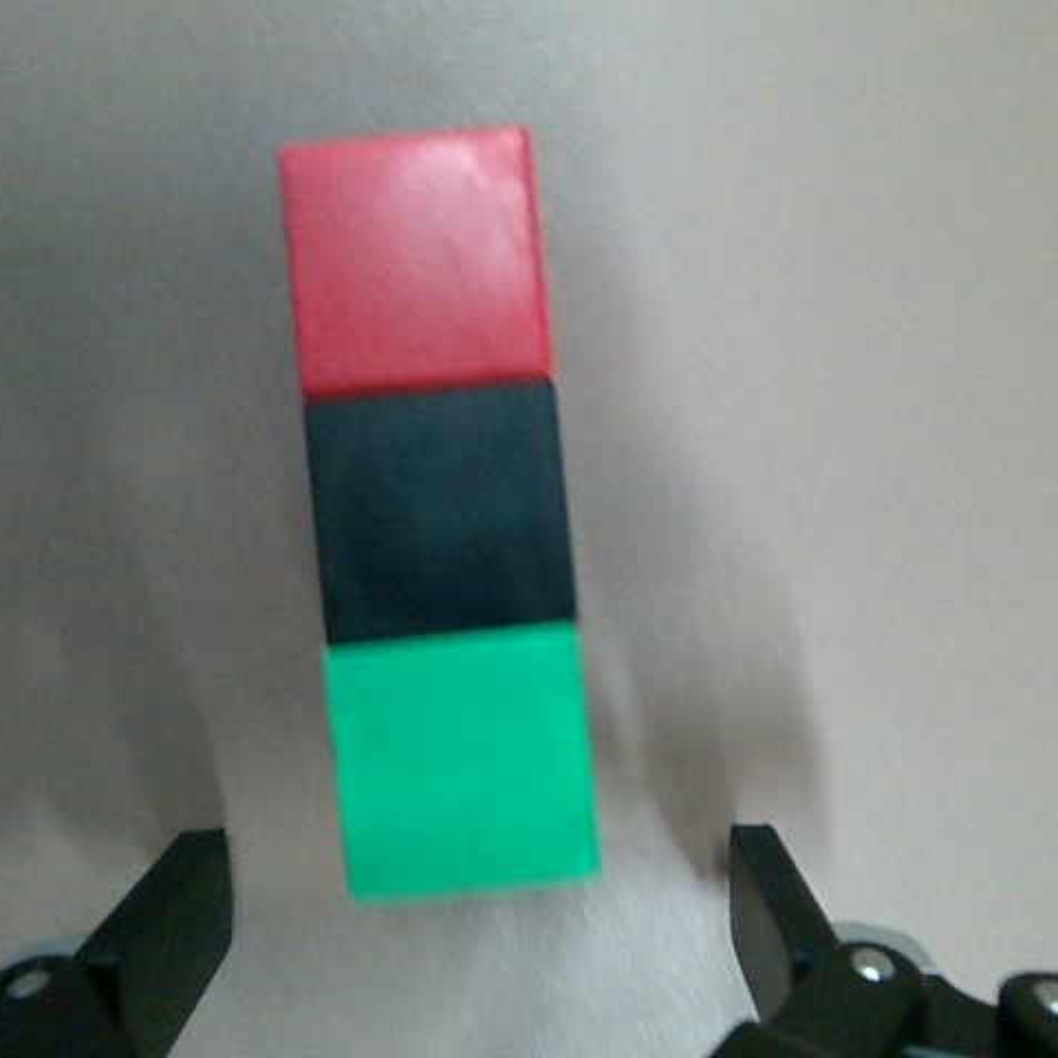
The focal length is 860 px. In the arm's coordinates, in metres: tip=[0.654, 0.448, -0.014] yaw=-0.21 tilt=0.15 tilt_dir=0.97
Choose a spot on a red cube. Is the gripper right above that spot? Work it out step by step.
Red cube: pixel (415, 258)
Spot straight below the gripper: (480, 843)
Offset right in the image ≈ -0.008 m
Offset up in the image ≈ 0.095 m
Image right, in the arm's axes = (cos(yaw), sin(yaw)) = (cos(-0.21), sin(-0.21)) = (0.978, -0.208)
Image up, in the arm's axes = (-sin(yaw), cos(yaw)) = (0.208, 0.978)
Move = offset right · image right + offset up · image up = -0.008 · (0.978, -0.208) + 0.095 · (0.208, 0.978) = (0.012, 0.095) m
Goal = tip + move = (0.654, 0.448) + (0.012, 0.095) = (0.666, 0.543) m
Distance to move = √(0.012² + 0.095²) = 0.096 m
Lined up (within 0.02 m)? 0.096 ≥ 0.02, so no
